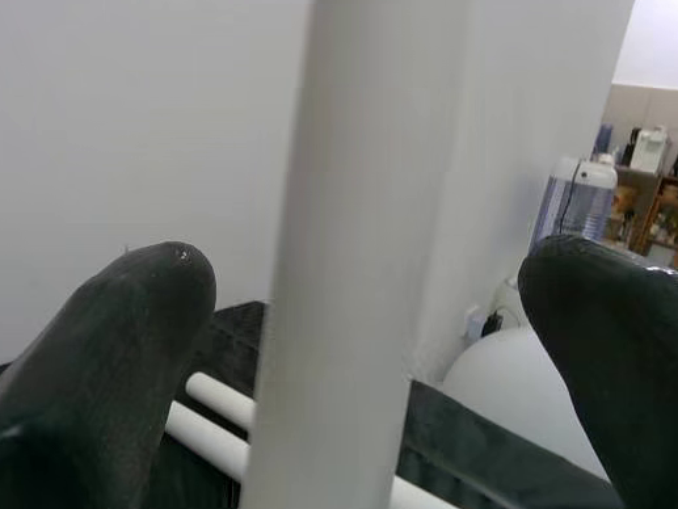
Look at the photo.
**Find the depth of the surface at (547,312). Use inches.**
Somewhere near 3.7 in.

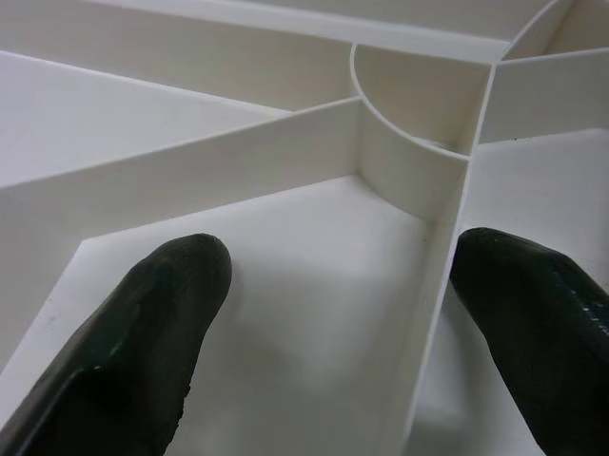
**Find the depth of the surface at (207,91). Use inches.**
Somewhere near 5.8 in.

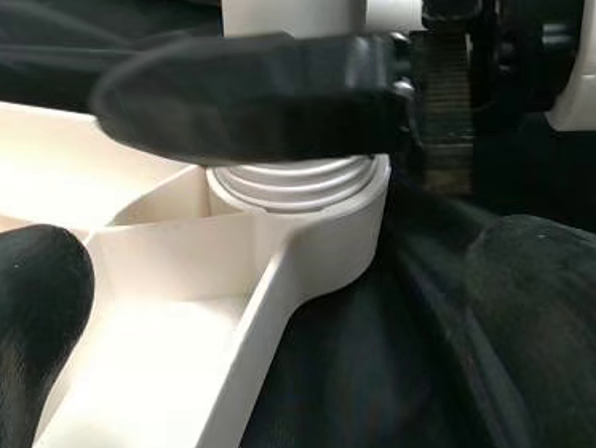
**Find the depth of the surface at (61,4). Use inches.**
Somewhere near 14.2 in.

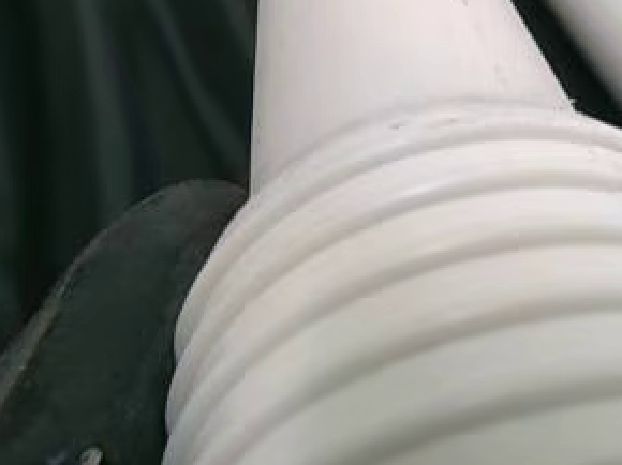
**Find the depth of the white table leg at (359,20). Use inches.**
Somewhere near 3.6 in.

